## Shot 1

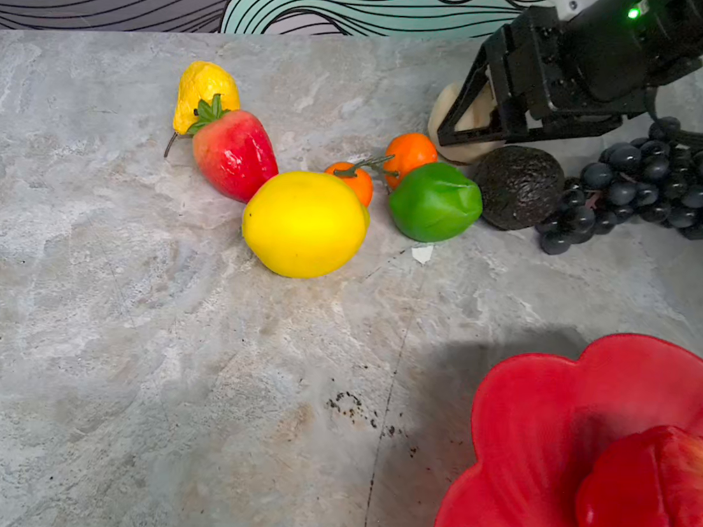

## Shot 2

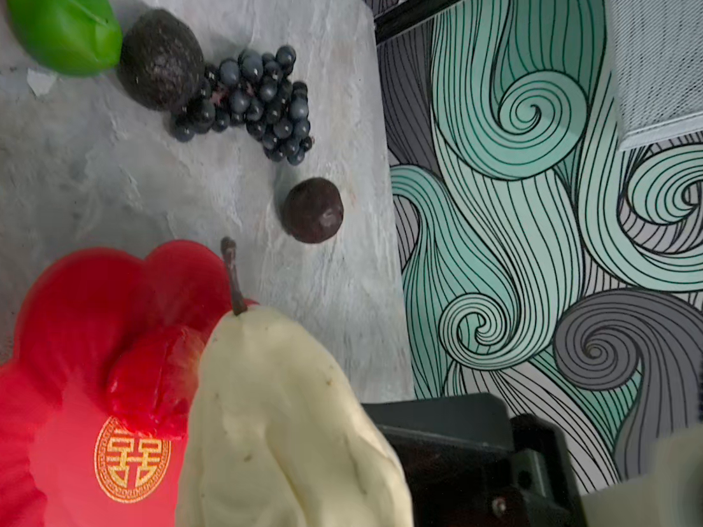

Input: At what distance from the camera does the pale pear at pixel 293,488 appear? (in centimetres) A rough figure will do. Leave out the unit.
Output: 9
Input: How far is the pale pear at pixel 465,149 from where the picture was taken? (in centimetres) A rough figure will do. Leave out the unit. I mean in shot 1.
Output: 40
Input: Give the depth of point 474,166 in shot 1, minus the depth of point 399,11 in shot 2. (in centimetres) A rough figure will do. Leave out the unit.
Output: -39
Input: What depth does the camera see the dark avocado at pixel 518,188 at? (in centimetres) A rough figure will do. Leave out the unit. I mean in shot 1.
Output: 35
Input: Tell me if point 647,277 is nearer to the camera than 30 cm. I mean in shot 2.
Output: nope
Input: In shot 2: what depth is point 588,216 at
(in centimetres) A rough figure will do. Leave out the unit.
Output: 70
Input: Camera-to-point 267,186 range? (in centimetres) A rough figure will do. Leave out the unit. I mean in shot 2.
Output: 44
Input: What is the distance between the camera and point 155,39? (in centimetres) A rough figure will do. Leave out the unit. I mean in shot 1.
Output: 46
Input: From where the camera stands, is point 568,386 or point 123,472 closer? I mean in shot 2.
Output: point 123,472
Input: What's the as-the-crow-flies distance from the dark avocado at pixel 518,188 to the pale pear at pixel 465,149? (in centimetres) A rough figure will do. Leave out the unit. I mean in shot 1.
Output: 7
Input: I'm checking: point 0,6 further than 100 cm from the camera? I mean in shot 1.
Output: nope
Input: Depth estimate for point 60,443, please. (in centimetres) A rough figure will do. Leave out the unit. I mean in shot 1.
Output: 20
